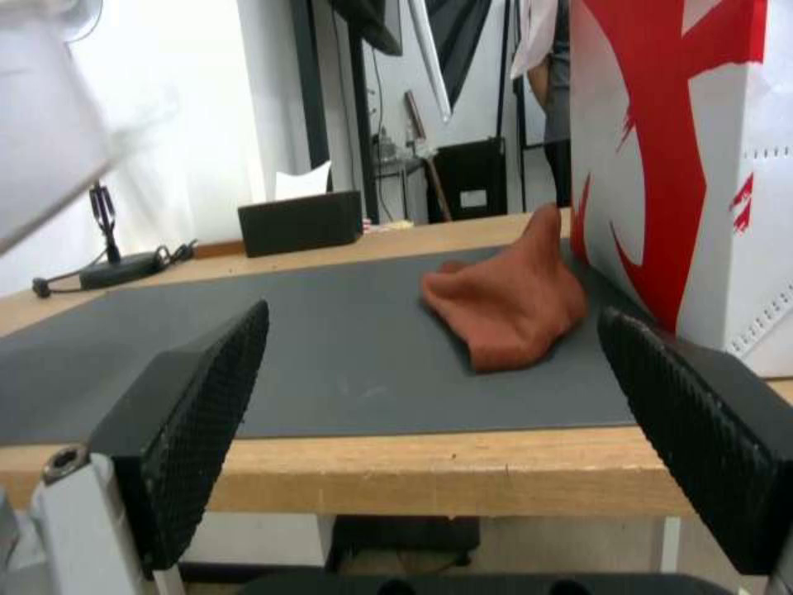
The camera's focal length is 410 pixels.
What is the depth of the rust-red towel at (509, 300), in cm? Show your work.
Physical span ≈ 10.1 cm
Edges: (453, 334), (568, 267)
Apparent span = √((568 - 453)² + (334 - 267)²) = 133 px
Distance from the camera = focal length · physical span / apparent span = 410 · 10.1 / 133 = 31.1 cm
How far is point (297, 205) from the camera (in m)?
0.79
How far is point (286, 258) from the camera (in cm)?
77.5
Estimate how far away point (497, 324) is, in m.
0.31
